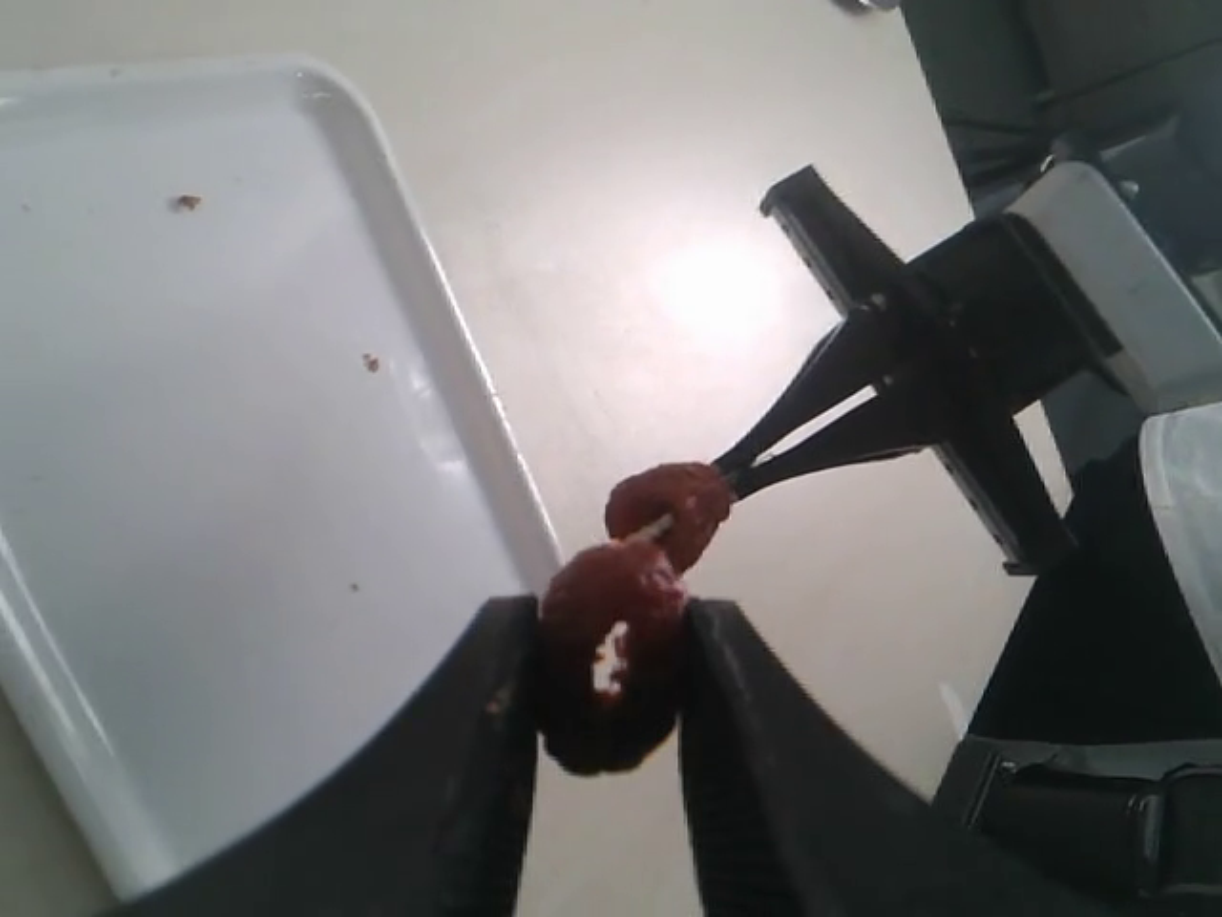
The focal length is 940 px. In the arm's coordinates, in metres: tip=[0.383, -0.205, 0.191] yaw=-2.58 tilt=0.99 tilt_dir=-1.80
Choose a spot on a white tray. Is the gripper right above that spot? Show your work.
White tray: pixel (256, 526)
Where the gripper would land: (47, 674)
Error right in the picture ≈ 0.053 m
Error up in the picture ≈ 0.046 m
Picture right, in the arm's axes = (cos(yaw), sin(yaw)) = (cos(-2.58), sin(-2.58)) = (-0.846, -0.533)
Picture up, in the arm's axes = (-sin(yaw), cos(yaw)) = (0.533, -0.846)
Move = error right * picture right + error up * picture up = 0.053 * (-0.846, -0.533) + 0.046 * (0.533, -0.846) = (-0.020, -0.067) m
Goal = tip + move = (0.383, -0.205) + (-0.020, -0.067) = (0.363, -0.272) m
Distance to move = sqrt((-0.020)^2 + (-0.067)^2) = 0.070 m
Lined up (within 0.02 m)? 0.070 >= 0.02, so no
